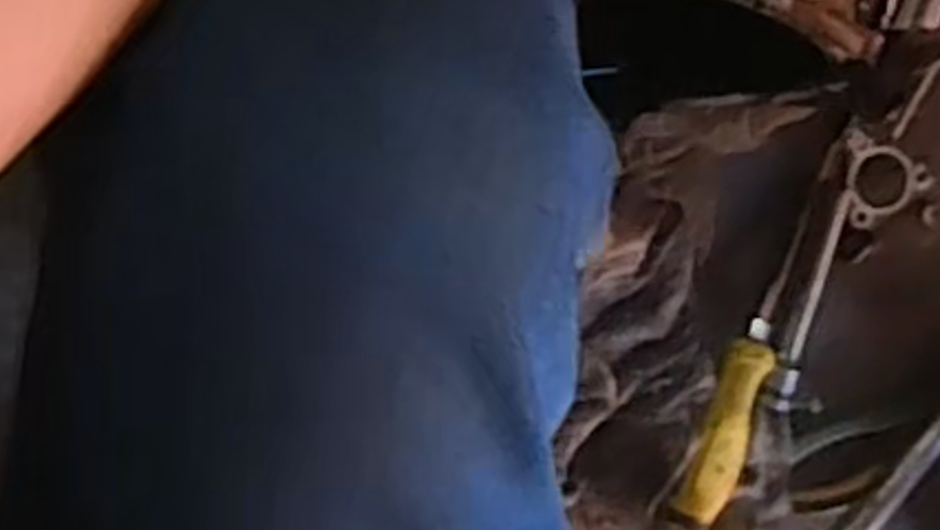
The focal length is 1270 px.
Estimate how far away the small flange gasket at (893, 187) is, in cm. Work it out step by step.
Edge pixels: (874, 141), (874, 233)
Real size: about 5.2 cm
Size in the image = 233 - 141 = 92 px
Distance from the camera = focal length * real size / size in the image = 1270 * 5.2 / 92 = 71.8 cm
